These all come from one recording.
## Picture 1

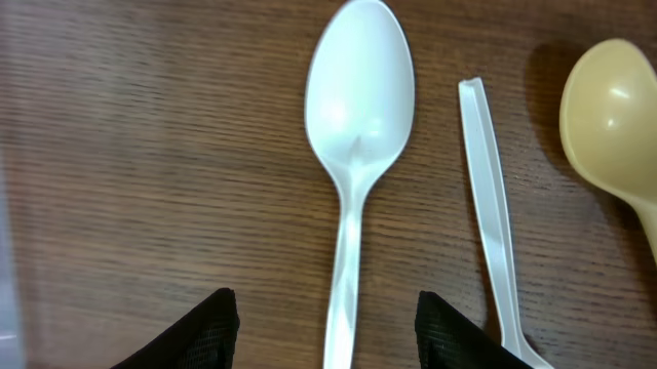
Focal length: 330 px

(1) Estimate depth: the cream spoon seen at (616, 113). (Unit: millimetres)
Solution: About 107 mm
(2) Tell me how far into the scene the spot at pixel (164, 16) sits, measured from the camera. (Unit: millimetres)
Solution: About 115 mm
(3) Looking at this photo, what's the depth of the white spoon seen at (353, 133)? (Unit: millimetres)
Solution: About 115 mm
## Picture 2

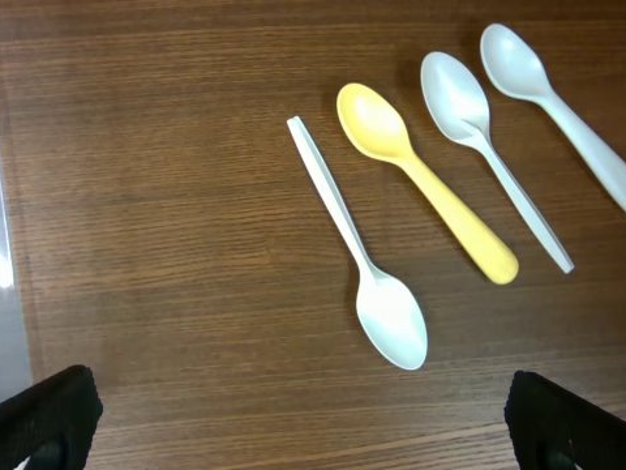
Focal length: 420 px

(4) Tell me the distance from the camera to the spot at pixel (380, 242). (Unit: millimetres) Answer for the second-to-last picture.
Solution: About 130 mm
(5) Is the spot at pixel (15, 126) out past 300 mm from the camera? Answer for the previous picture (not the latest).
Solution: Nope
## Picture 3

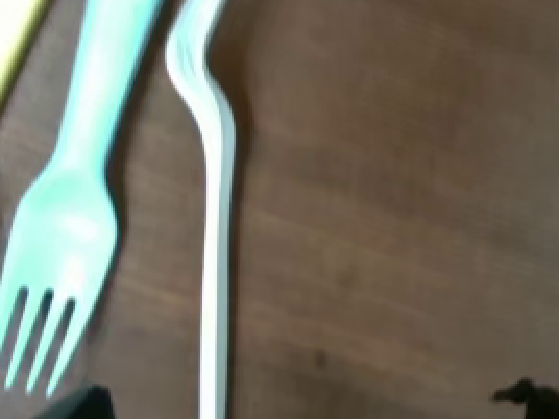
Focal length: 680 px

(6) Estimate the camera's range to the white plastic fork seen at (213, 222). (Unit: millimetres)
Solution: About 179 mm
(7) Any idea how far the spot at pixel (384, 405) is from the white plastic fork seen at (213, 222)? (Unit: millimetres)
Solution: About 72 mm
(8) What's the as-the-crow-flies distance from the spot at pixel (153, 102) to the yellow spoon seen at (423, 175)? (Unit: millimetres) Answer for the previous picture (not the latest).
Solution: About 168 mm
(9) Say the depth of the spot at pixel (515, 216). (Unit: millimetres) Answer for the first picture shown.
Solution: About 125 mm
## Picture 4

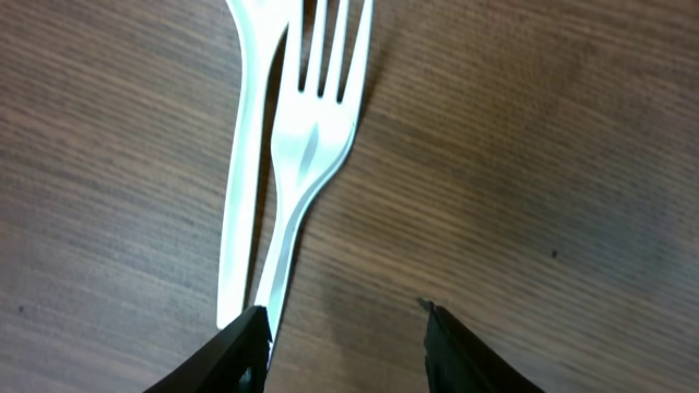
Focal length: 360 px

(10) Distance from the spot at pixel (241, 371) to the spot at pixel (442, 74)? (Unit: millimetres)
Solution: About 99 mm
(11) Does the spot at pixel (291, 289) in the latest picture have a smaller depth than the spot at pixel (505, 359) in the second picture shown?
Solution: Yep
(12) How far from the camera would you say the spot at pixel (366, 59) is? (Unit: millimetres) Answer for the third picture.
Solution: About 178 mm
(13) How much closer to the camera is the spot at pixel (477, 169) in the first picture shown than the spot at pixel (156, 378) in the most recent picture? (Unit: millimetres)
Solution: 33 mm
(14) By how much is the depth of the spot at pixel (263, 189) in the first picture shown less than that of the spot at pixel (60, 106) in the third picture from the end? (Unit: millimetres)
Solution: 115 mm
